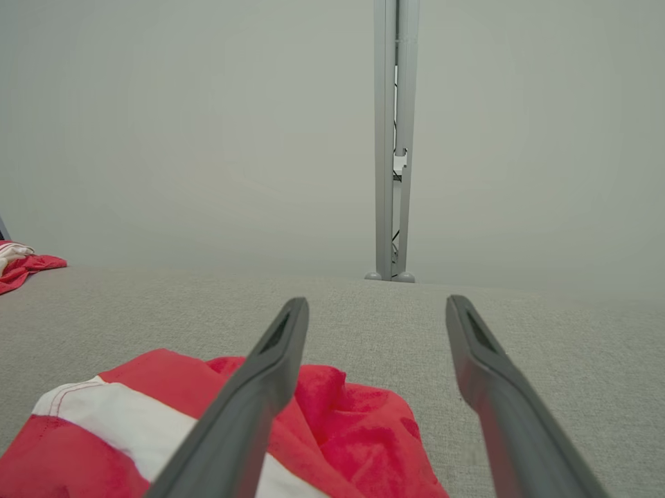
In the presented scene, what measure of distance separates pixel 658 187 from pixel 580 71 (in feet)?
0.815

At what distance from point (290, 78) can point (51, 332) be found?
51.2 centimetres

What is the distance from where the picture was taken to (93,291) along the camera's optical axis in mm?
452

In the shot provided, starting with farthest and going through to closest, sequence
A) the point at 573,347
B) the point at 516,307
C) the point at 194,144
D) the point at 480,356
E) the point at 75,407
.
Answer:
the point at 194,144 → the point at 516,307 → the point at 573,347 → the point at 75,407 → the point at 480,356

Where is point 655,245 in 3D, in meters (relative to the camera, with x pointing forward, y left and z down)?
(0.561, -0.600, -0.007)

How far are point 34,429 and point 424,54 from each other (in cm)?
65.0

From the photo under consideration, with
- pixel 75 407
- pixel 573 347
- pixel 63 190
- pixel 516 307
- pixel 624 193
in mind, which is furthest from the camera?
pixel 63 190

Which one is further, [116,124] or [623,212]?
[116,124]

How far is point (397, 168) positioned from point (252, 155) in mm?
289

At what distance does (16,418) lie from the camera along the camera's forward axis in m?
0.260

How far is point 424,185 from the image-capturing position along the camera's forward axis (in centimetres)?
65.0

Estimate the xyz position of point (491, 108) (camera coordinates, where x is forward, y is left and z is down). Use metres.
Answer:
(0.562, -0.275, -0.246)

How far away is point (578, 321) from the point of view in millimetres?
340

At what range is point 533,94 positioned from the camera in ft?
1.752

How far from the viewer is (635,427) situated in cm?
21.2

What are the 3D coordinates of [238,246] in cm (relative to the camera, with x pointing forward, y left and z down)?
(79.4, 20.9, -0.5)

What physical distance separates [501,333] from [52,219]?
3.362ft

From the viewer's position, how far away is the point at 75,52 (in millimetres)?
695

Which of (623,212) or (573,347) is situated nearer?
(573,347)

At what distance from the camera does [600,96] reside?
0.503 meters

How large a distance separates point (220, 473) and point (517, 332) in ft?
1.102

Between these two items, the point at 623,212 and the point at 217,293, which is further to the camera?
the point at 623,212

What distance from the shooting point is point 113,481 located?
17.2cm
